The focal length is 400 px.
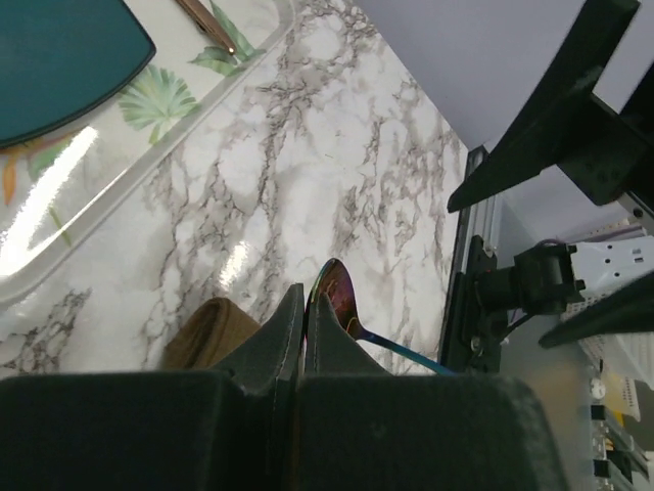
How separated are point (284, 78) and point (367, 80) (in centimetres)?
16.3

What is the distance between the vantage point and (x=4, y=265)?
0.23m

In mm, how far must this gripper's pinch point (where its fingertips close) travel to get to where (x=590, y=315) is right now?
125

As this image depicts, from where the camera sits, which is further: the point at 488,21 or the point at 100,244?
the point at 488,21

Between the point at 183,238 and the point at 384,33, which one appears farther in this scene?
the point at 384,33

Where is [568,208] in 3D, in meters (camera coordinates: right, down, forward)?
(0.483, -0.085, 0.801)

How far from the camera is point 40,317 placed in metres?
0.24

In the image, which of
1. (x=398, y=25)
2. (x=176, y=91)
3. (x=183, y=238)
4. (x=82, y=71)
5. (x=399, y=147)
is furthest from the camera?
(x=398, y=25)

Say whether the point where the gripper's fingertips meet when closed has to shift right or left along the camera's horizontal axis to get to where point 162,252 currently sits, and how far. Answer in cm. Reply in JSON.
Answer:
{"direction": "left", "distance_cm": 11.9}

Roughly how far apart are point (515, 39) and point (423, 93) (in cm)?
15.3

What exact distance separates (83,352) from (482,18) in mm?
649

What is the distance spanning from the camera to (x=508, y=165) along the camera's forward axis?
8.88 inches

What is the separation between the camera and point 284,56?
0.45m

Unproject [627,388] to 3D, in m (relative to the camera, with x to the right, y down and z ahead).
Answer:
(0.886, 0.409, 1.175)

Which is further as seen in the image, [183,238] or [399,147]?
[399,147]

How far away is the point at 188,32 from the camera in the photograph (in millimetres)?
358

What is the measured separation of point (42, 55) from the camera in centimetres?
24.9

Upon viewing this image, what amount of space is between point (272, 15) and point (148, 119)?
0.23m

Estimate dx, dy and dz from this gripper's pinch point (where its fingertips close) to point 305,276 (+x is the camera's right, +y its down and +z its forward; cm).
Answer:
(-1.8, 0.7, 24.0)

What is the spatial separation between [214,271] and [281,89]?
8.82 inches

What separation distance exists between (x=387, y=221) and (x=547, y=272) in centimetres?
21.7

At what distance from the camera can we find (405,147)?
0.58m

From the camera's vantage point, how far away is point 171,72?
1.098ft

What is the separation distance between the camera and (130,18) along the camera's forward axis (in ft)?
0.95

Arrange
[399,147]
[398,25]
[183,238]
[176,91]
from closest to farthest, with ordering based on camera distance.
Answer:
1. [183,238]
2. [176,91]
3. [399,147]
4. [398,25]

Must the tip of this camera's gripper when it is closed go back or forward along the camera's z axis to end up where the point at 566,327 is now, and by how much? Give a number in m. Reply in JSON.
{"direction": "forward", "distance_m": 0.032}

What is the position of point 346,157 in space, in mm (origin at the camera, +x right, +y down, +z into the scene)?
(21, -112, 482)
